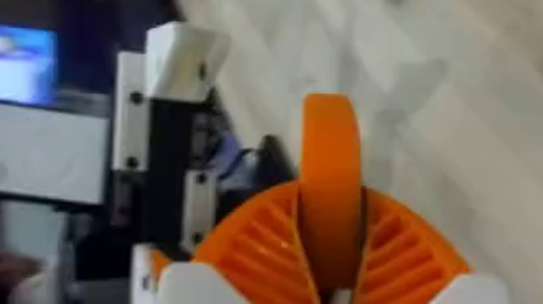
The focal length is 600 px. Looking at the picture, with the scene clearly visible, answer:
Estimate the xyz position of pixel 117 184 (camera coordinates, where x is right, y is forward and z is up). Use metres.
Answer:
(-0.095, 0.386, -0.021)

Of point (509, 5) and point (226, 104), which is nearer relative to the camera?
point (509, 5)

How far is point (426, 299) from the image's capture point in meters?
0.158

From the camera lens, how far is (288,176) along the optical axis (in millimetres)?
581

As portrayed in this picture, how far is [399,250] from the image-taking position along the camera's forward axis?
0.172 m

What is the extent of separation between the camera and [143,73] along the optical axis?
0.383 metres

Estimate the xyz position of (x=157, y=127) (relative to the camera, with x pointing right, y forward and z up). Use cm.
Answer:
(-7.0, 38.4, 1.5)

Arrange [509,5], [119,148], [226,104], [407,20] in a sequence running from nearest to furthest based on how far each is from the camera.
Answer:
[509,5] < [119,148] < [407,20] < [226,104]

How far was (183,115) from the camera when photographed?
1.271 feet

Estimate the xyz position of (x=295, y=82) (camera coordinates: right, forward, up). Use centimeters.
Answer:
(2.4, 60.0, 6.8)

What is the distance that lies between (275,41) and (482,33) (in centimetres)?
31.4

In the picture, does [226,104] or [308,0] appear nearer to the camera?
[308,0]

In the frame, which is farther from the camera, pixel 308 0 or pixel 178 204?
pixel 308 0

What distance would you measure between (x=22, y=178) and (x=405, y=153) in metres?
0.255

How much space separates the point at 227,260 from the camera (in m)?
0.171

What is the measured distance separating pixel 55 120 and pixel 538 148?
0.294 meters

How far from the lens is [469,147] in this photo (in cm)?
36.8

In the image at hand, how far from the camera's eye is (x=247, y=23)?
0.727 meters

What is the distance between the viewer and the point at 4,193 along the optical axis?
1.282 ft

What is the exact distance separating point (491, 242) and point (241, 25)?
0.478 meters

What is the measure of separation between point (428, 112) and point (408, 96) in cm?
2.7

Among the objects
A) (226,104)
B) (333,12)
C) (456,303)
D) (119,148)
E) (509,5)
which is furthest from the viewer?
(226,104)

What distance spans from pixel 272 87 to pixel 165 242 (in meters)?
0.306
